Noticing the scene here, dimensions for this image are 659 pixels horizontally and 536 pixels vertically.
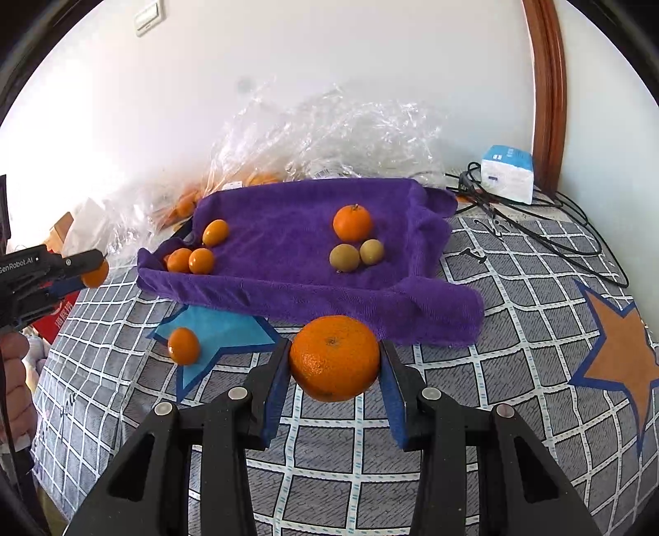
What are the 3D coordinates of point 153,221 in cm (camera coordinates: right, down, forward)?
(-32.7, -10.8, 36.4)

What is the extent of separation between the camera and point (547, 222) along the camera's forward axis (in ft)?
0.840

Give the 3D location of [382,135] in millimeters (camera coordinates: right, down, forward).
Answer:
(78, -236, 358)

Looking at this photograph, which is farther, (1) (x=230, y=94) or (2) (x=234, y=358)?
(1) (x=230, y=94)

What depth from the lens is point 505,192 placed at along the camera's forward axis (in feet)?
1.009

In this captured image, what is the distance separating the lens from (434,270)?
0.698ft

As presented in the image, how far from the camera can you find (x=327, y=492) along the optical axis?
0.113 metres

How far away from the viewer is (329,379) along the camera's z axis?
3.80 inches

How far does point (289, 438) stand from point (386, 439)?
62 millimetres

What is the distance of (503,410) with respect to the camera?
0.062 meters

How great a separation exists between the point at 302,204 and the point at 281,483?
333 millimetres

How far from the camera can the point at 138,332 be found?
0.232 meters

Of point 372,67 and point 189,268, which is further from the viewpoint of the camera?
point 372,67

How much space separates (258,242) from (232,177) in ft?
0.673

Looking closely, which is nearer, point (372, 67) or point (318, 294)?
point (318, 294)

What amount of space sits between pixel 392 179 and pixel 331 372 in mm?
280

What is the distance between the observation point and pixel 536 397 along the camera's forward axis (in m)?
0.114
